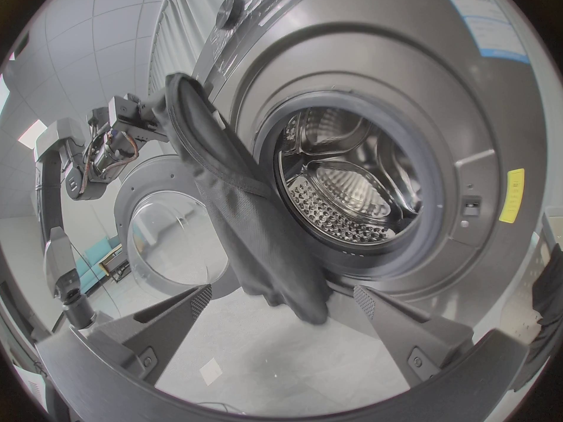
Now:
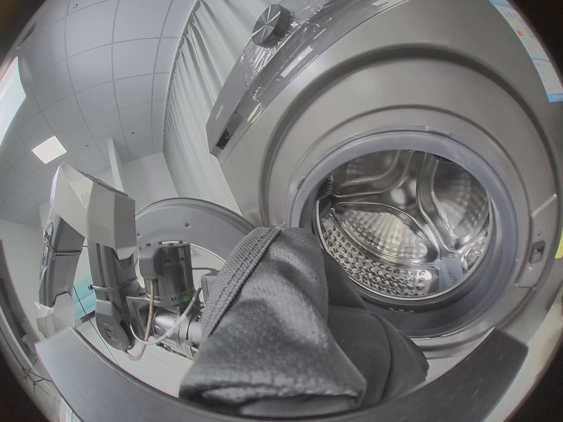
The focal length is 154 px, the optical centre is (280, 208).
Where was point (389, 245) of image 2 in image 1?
[354, 201]
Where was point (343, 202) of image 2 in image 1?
[314, 160]
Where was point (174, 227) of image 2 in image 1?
[161, 179]
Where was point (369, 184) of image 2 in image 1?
[336, 144]
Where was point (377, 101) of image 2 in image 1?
[302, 70]
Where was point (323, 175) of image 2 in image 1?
[269, 129]
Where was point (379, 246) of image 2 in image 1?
[344, 201]
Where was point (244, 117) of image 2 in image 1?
[214, 85]
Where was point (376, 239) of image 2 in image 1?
[342, 194]
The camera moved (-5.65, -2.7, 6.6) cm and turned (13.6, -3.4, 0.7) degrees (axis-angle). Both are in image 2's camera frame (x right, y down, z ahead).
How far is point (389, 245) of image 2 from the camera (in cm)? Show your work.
In image 1: (354, 201)
Lens distortion: too large to triangulate
Depth ≈ 42.8 cm
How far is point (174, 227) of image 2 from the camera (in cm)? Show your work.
In image 1: (161, 179)
Lens distortion: too large to triangulate
Depth ≈ 26.8 cm
